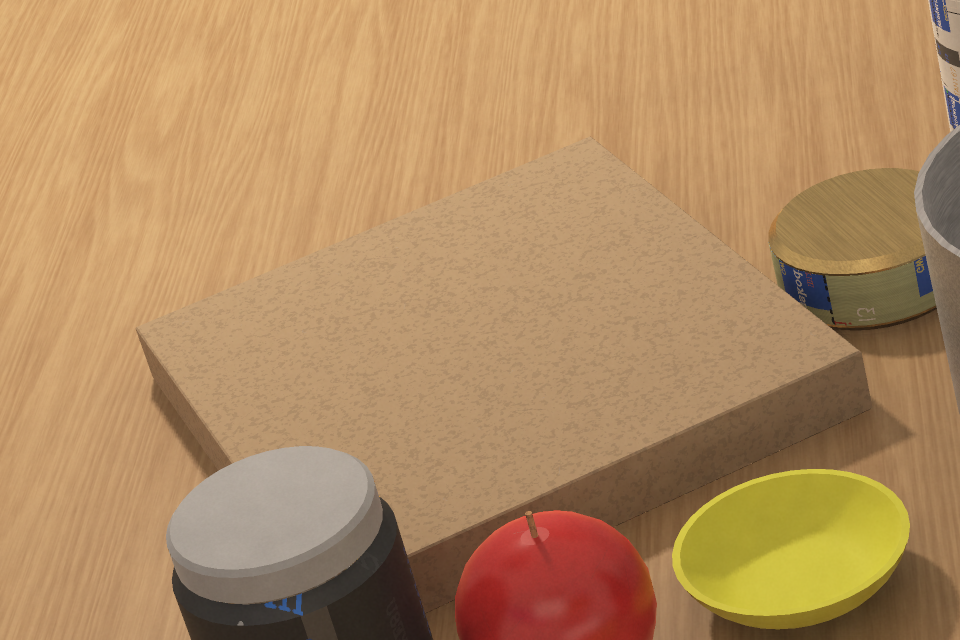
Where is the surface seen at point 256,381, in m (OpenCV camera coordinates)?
(-0.097, 0.027, 1.191)

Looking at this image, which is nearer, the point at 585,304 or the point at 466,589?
the point at 466,589

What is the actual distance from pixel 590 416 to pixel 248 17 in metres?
0.580

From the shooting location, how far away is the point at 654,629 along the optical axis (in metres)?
0.989

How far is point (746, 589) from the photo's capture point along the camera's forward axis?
3.360 ft

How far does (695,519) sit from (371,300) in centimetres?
24.6

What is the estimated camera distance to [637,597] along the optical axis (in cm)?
97.0

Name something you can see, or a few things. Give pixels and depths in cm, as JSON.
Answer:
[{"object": "box", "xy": [513, 358], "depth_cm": 115.6}, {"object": "can", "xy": [855, 250], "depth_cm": 115.3}]

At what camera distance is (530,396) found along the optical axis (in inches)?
44.40

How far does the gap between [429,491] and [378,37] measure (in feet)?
1.678

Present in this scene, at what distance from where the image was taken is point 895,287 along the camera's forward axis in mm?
1148

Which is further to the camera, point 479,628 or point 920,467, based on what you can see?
point 920,467

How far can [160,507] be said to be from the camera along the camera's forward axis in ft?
3.862

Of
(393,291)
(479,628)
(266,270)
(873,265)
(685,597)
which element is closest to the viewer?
(479,628)

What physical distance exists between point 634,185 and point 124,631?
1.068ft

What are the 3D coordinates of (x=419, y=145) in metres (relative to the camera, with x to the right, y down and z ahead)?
(-0.031, -0.090, 1.414)

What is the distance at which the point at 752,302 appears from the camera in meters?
1.149

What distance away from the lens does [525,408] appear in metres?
1.121
